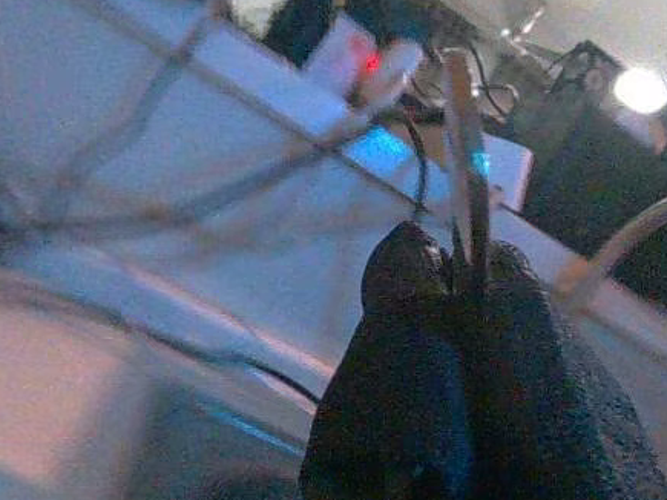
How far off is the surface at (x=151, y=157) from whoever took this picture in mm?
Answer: 460
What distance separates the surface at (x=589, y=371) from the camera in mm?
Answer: 66
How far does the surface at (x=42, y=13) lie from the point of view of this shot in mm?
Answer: 427
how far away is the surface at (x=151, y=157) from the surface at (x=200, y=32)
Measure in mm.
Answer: 96
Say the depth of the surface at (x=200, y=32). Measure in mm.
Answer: 437
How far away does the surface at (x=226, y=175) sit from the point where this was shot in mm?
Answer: 473
